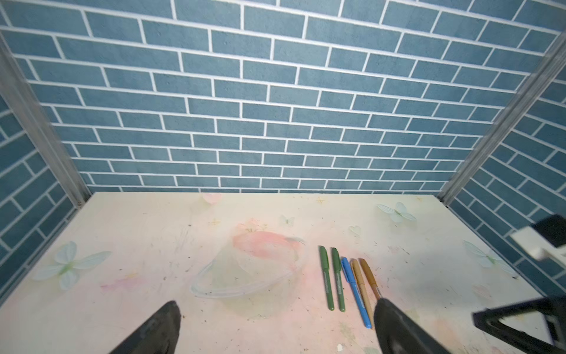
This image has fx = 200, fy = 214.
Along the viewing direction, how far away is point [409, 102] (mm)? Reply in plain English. Relative to the camera, point [409, 102] sits at a depth of 526 millimetres.
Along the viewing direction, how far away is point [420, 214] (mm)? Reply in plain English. Relative to the camera, point [420, 214] sits at a depth of 644 millimetres.
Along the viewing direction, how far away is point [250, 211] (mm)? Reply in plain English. Relative to the camera, point [250, 211] sits at a depth of 562 millimetres.
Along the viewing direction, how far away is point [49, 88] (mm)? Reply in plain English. Relative to the camera, point [49, 88] sits at a depth of 409 millimetres.
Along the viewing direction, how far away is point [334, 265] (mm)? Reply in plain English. Relative to the camera, point [334, 265] sits at a depth of 458 millimetres.
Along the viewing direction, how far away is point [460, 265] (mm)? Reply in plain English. Relative to the camera, point [460, 265] sits at a depth of 511 millimetres.
